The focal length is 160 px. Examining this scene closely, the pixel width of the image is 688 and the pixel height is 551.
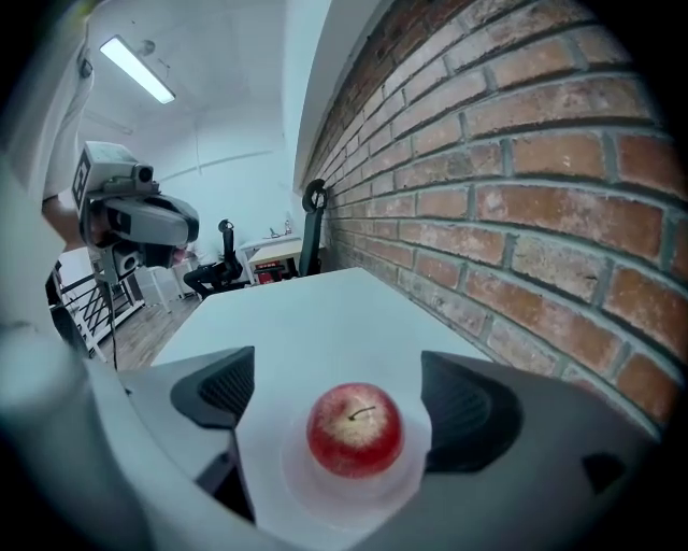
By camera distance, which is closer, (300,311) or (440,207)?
(440,207)

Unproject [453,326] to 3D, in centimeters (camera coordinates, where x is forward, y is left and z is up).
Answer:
(25.9, -21.1, -9.4)

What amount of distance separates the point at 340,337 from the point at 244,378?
0.24 metres

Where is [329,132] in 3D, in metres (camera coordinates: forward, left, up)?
(0.660, 0.051, 0.719)

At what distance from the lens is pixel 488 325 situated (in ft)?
0.62

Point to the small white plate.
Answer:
(313, 490)

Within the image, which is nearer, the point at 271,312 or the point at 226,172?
the point at 271,312

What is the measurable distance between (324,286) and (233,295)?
0.32m

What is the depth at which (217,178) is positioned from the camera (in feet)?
6.08

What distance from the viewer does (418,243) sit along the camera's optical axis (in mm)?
319

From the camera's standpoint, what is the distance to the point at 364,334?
295mm

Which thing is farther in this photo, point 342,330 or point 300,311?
point 300,311

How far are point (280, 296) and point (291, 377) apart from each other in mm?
296

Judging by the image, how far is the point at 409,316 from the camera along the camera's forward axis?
32.3cm

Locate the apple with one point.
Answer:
(355, 429)

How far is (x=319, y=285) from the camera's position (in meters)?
0.52

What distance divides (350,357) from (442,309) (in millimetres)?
197

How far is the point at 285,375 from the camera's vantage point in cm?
22.0

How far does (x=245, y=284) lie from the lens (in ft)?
7.15
